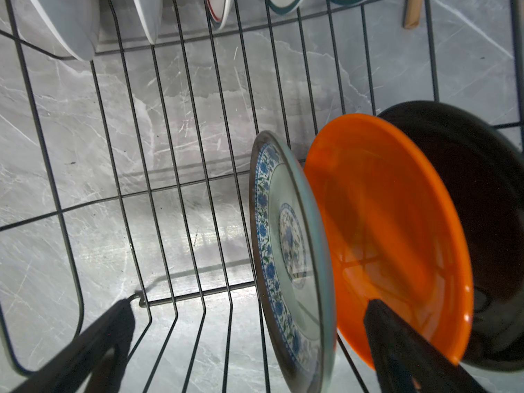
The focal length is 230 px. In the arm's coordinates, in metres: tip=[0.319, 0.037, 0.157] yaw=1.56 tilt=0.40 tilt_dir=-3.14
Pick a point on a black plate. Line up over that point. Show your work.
Black plate: pixel (518, 240)
Where the gripper would land: (251, 223)
Error right in the image ≈ 0.122 m
Error up in the image ≈ 0.024 m, after correcting for the viewing angle (in raw pixels, the point is below the landing spot)
Image right, in the arm's axes = (cos(yaw), sin(yaw)) = (cos(1.56), sin(1.56)) = (0.011, 1.000)
Image up, in the arm's axes = (-sin(yaw), cos(yaw)) = (-1.000, 0.011)
Move = error right × image right + error up × image up = 0.122 × (0.011, 1.000) + 0.024 × (-1.000, 0.011) = (-0.023, 0.122) m
Goal = tip + move = (0.319, 0.037) + (-0.023, 0.122) = (0.296, 0.159) m
Length of the move = √((-0.023)² + 0.122²) = 0.124 m
Lined up already (within 0.02 m)? 0.124 ≥ 0.02, so no
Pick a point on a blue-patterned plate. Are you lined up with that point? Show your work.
Blue-patterned plate: pixel (292, 254)
Where the gripper would land: (251, 223)
Error right in the image ≈ 0.030 m
Error up in the image ≈ -0.007 m
Image right, in the arm's axes = (cos(yaw), sin(yaw)) = (cos(1.56), sin(1.56)) = (0.011, 1.000)
Image up, in the arm's axes = (-sin(yaw), cos(yaw)) = (-1.000, 0.011)
Move = error right × image right + error up × image up = 0.030 × (0.011, 1.000) + (-0.007) × (-1.000, 0.011) = (0.007, 0.030) m
Goal = tip + move = (0.319, 0.037) + (0.007, 0.030) = (0.326, 0.067) m
Length of the move = √(0.007² + 0.030²) = 0.031 m
Lined up (within 0.02 m)? 0.031 ≥ 0.02, so no
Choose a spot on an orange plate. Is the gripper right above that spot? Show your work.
Orange plate: pixel (391, 221)
Where the gripper would land: (251, 223)
Error right in the image ≈ 0.084 m
Error up in the image ≈ 0.024 m
Image right, in the arm's axes = (cos(yaw), sin(yaw)) = (cos(1.56), sin(1.56)) = (0.011, 1.000)
Image up, in the arm's axes = (-sin(yaw), cos(yaw)) = (-1.000, 0.011)
Move = error right × image right + error up × image up = 0.084 × (0.011, 1.000) + 0.024 × (-1.000, 0.011) = (-0.023, 0.084) m
Goal = tip + move = (0.319, 0.037) + (-0.023, 0.084) = (0.296, 0.121) m
Length of the move = √((-0.023)² + 0.084²) = 0.087 m
Lined up (within 0.02 m)? 0.087 ≥ 0.02, so no
